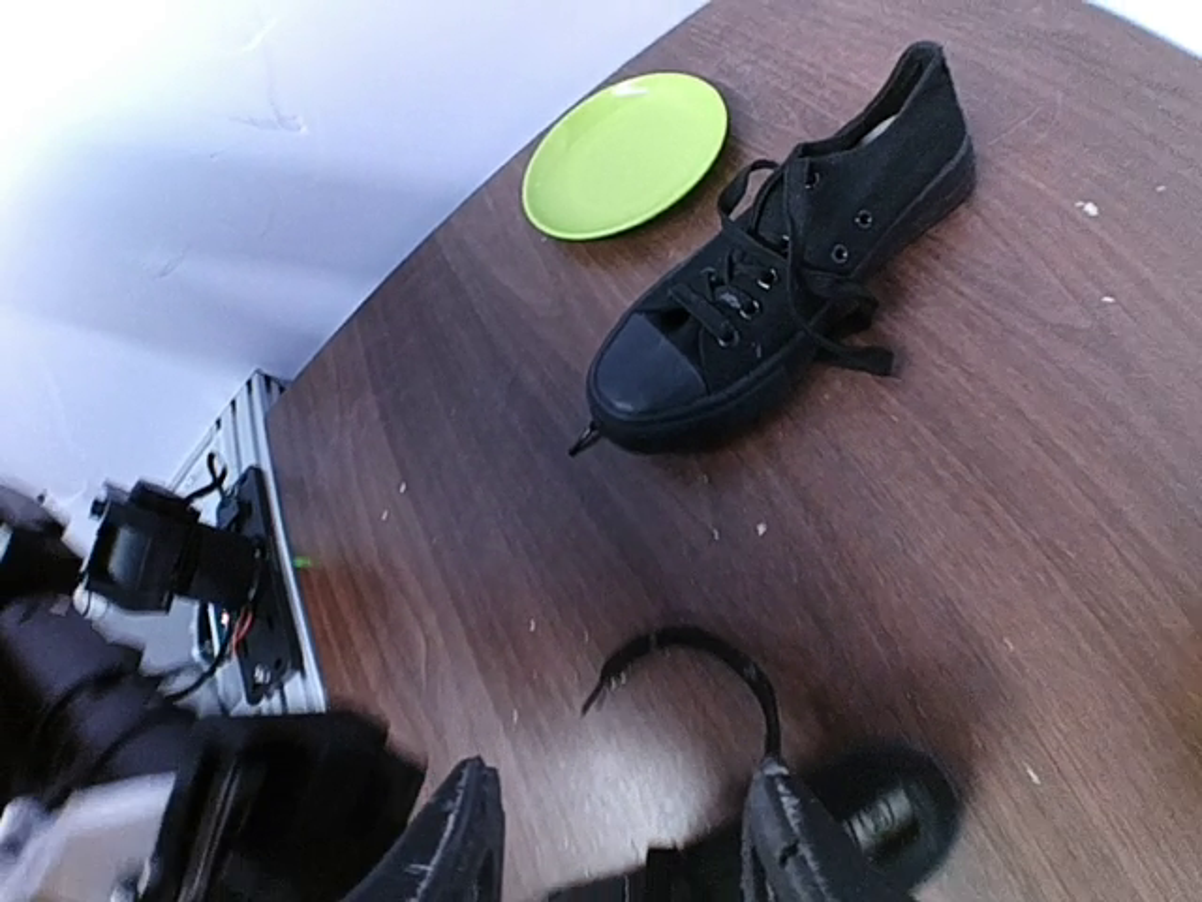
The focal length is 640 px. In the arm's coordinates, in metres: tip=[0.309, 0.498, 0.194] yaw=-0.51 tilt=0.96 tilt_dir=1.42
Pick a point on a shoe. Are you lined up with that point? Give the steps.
Shoe: pixel (710, 348)
Where the gripper would land if it went straight down: (817, 748)
Gap right in the image ≈ -0.016 m
Gap up in the image ≈ 0.164 m
Image right, in the arm's axes = (cos(yaw), sin(yaw)) = (cos(-0.51), sin(-0.51)) = (0.873, -0.488)
Image up, in the arm's axes = (-sin(yaw), cos(yaw)) = (0.488, 0.873)
Move = gap right × image right + gap up × image up = -0.016 × (0.873, -0.488) + 0.164 × (0.488, 0.873) = (0.066, 0.151) m
Target = tip + move = (0.309, 0.498) + (0.066, 0.151) = (0.375, 0.649) m
Distance to move = √(0.066² + 0.151²) = 0.165 m
Lined up (within 0.02 m)? 0.165 ≥ 0.02, so no
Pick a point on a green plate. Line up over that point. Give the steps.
Green plate: pixel (641, 141)
Where the gripper would land if it went straight down: (817, 748)
Gap right in the image ≈ -0.053 m
Gap up in the image ≈ 0.368 m
Image right, in the arm's axes = (cos(yaw), sin(yaw)) = (cos(-0.51), sin(-0.51)) = (0.873, -0.488)
Image up, in the arm's axes = (-sin(yaw), cos(yaw)) = (0.488, 0.873)
Move = gap right × image right + gap up × image up = -0.053 × (0.873, -0.488) + 0.368 × (0.488, 0.873) = (0.133, 0.347) m
Target = tip + move = (0.309, 0.498) + (0.133, 0.347) = (0.442, 0.845) m
Distance to move = √(0.133² + 0.347²) = 0.372 m
Already lined up (within 0.02 m)? 0.372 ≥ 0.02, so no
